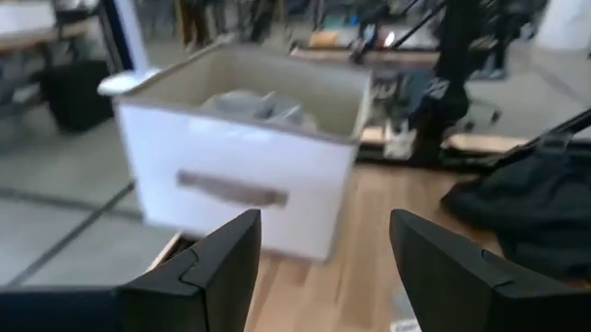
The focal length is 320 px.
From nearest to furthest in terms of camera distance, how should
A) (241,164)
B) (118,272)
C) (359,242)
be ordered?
(241,164), (359,242), (118,272)

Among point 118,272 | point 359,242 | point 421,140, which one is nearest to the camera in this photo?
point 359,242

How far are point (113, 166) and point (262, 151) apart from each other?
102.65 inches

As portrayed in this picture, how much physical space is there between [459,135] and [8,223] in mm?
2566

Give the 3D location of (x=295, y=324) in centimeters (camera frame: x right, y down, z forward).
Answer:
(-0.1, 19.2, 37.7)

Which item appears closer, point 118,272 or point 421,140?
point 421,140

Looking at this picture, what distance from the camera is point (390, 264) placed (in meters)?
0.45

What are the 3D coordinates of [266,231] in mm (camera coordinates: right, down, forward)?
(-40, 92, 442)

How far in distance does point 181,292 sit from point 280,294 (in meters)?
0.39

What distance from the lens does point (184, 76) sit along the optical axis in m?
0.50

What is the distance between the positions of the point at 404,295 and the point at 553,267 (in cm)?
19.5

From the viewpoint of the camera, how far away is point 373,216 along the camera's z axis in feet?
1.77

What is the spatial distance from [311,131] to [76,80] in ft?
11.11

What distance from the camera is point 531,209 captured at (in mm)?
474

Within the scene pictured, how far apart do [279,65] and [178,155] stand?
1.006 ft

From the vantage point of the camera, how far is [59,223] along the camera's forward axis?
1.97m

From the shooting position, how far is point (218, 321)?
0.212 ft

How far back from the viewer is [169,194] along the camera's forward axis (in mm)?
437

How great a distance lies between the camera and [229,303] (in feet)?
0.23

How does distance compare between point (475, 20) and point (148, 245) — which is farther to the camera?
point (148, 245)

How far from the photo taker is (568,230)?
0.43 meters

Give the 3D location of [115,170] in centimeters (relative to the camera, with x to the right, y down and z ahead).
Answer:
(-141.0, 3.9, 248.9)
